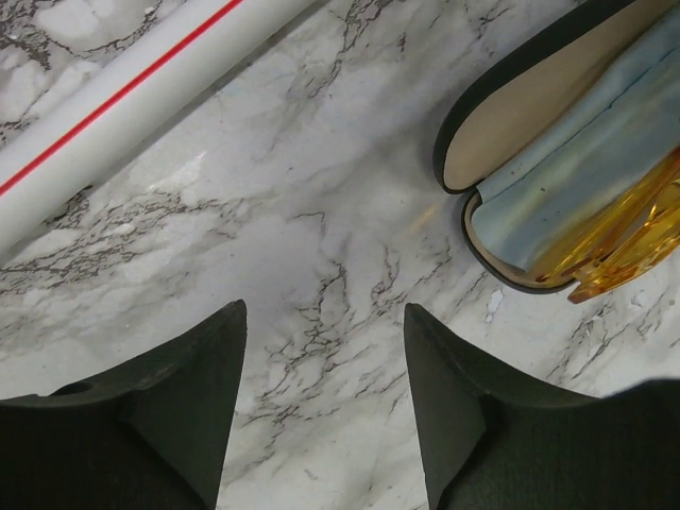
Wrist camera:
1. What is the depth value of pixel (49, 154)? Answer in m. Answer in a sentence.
Pixel (49, 154) has a depth from the camera of 0.139 m.
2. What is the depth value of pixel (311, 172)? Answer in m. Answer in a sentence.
Pixel (311, 172) has a depth from the camera of 0.188 m.
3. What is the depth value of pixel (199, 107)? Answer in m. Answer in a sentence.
Pixel (199, 107) has a depth from the camera of 0.172 m.
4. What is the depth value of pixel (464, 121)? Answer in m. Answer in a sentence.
Pixel (464, 121) has a depth from the camera of 0.151 m.
